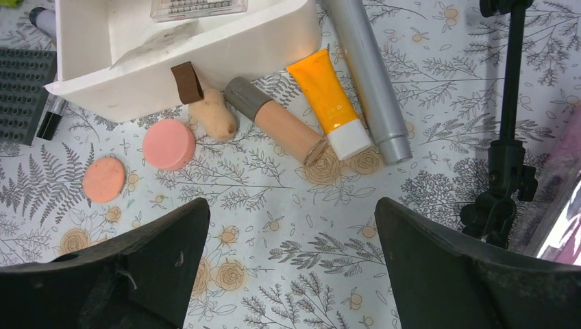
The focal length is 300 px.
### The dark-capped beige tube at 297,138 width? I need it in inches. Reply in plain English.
I'd estimate 1.2 inches.

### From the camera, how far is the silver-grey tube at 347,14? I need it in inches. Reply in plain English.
Depth: 11.2 inches.

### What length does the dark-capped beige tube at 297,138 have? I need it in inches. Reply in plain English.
close to 4.6 inches

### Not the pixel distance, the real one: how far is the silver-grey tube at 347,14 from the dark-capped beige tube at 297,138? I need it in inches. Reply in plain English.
I get 5.1 inches.

